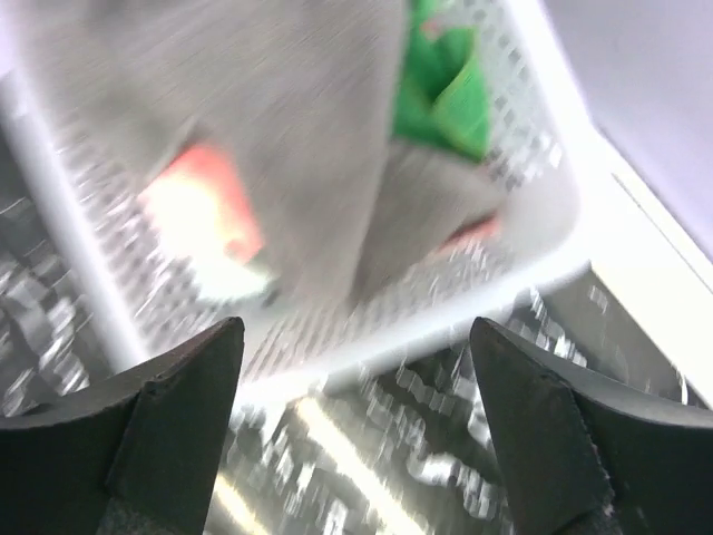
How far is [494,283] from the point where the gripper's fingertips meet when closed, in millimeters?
89

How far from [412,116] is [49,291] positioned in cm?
33.0

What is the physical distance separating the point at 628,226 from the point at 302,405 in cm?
26.4

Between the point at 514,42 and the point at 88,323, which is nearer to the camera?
the point at 514,42

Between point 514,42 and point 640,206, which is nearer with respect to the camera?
point 514,42

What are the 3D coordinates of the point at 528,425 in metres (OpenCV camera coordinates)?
(0.038, 0.034, 0.098)

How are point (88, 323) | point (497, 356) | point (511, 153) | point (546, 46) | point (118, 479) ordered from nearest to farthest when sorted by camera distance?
point (118, 479), point (497, 356), point (546, 46), point (511, 153), point (88, 323)

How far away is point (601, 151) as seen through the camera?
0.29 metres

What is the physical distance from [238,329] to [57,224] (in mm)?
306

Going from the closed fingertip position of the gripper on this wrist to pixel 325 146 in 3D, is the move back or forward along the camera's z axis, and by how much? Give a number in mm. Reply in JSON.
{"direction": "forward", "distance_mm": 50}

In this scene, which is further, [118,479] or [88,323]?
[88,323]

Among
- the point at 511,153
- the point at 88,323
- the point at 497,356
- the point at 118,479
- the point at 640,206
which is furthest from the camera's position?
the point at 88,323

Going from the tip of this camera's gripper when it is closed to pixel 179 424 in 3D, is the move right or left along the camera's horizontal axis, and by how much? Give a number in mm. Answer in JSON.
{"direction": "left", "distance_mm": 38}

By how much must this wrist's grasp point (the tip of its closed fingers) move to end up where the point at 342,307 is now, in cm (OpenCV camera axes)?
(-0.8, -0.1, 8.5)

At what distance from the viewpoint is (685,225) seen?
283 mm

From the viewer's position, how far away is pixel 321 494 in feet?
1.11

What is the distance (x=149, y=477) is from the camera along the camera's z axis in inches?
3.22

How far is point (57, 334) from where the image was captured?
1.195 feet

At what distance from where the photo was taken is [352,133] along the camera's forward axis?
0.20 meters

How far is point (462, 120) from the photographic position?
24.6 cm

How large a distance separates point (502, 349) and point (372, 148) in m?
0.12

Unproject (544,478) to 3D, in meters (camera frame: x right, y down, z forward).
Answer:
(0.038, 0.043, 0.090)

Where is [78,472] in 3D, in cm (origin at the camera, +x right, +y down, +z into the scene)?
(-4.0, 2.8, 6.1)

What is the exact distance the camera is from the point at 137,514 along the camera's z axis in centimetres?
7.8

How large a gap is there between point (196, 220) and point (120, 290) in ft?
0.19

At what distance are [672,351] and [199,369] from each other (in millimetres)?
312

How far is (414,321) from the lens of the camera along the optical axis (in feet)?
0.70
